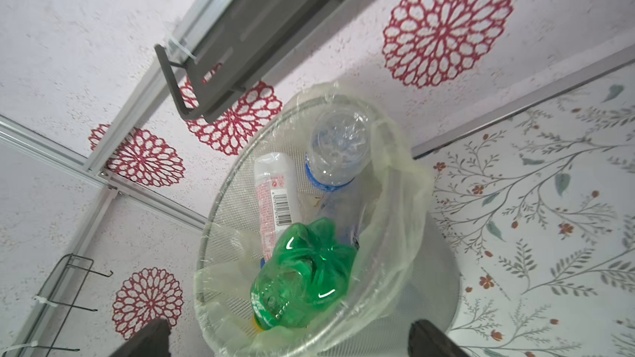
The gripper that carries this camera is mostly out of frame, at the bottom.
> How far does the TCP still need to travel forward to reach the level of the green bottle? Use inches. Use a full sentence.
Looking down the gripper's axis, the fingertips are behind the green bottle by 3.4 in.
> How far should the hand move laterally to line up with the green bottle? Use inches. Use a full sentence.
The lateral move that lines the hand up with the green bottle is 0.3 in to the right.
